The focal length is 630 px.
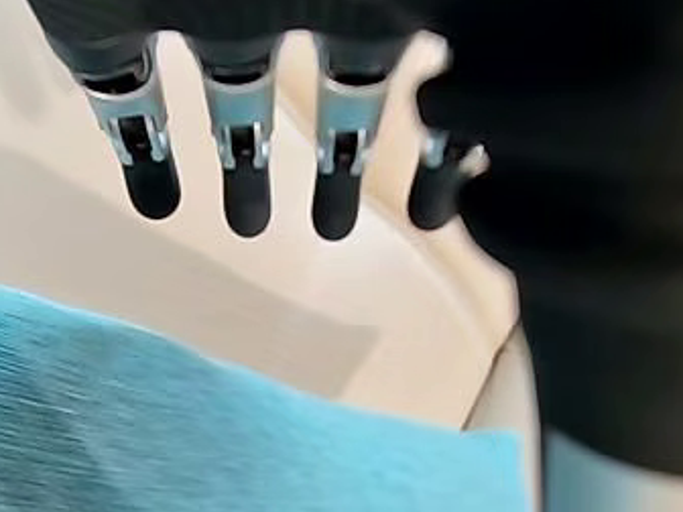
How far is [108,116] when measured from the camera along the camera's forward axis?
15.1 centimetres

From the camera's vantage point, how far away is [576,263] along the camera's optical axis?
5.2 centimetres

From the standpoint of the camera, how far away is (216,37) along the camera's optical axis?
0.293ft

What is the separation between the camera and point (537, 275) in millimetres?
56

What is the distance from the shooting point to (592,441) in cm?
6.0

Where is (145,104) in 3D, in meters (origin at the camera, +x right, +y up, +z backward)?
(-0.043, 0.033, -0.145)

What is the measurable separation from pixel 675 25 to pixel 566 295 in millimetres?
21

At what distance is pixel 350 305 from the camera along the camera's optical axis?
14.84 inches

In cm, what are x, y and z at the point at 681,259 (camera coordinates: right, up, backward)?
(2.5, 0.0, -4.7)

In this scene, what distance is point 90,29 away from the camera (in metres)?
0.092

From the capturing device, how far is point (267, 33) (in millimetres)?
89

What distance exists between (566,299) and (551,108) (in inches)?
0.62

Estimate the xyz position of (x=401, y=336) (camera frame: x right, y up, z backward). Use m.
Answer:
(0.039, -0.053, -0.414)

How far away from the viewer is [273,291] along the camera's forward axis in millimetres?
337
